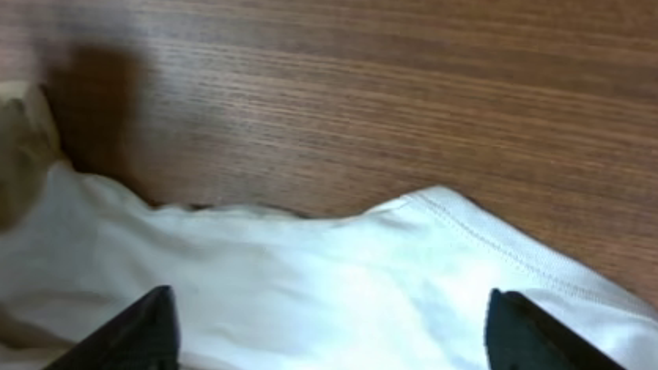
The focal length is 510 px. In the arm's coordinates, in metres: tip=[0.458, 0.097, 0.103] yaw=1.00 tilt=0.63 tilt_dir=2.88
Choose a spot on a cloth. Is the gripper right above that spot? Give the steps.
Cloth: at (334, 306)
Where the gripper would land: (408, 261)
Offset right in the image ≈ -0.031 m
Offset up in the image ≈ -0.019 m
Image right, in the arm's axes = (cos(yaw), sin(yaw)) = (cos(1.00), sin(1.00)) = (0.540, 0.841)
Image up, in the arm's axes = (-sin(yaw), cos(yaw)) = (-0.841, 0.540)
Move = offset right · image right + offset up · image up = -0.031 · (0.540, 0.841) + (-0.019) · (-0.841, 0.540) = (-0.001, -0.036) m
New position = tip + move = (0.458, 0.097) + (-0.001, -0.036) = (0.457, 0.061) m
Distance to move = √((-0.001)² + (-0.036)²) = 0.036 m
Lined up (within 0.02 m)? 0.036 ≥ 0.02, so no
